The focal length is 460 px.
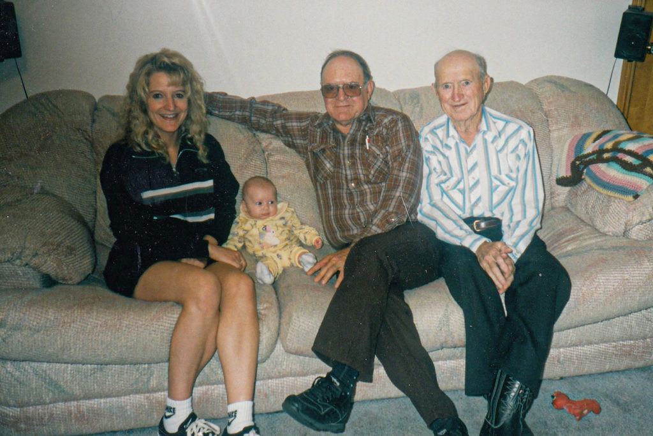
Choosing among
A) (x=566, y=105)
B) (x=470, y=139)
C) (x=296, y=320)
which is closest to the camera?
(x=296, y=320)

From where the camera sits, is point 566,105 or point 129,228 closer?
point 129,228

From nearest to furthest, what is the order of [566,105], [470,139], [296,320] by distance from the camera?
[296,320] < [470,139] < [566,105]

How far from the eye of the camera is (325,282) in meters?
1.69

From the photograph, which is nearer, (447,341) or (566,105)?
(447,341)

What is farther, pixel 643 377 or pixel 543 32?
pixel 543 32

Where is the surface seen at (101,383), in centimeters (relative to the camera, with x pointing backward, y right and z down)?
(-150, -74, 54)

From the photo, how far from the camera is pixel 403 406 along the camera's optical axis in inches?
65.6

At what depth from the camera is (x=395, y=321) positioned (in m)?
1.49

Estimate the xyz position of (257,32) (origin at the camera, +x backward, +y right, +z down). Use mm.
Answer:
(-2354, -358, -956)

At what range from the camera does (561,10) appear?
98.7 inches

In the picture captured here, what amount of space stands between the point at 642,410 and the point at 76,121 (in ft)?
8.22

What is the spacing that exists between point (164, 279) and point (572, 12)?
2528mm

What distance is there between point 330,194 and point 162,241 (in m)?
0.73

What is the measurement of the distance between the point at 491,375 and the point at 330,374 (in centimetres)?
51

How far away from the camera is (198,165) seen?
1821 millimetres

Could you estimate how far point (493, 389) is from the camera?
141cm

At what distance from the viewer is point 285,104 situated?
86.3 inches

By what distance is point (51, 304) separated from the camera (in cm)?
145

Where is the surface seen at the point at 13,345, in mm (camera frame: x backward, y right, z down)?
(-1406, -969, 394)

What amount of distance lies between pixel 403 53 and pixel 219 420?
2.01 metres

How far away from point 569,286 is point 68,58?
2.47m

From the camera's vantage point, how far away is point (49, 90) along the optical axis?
2199 millimetres
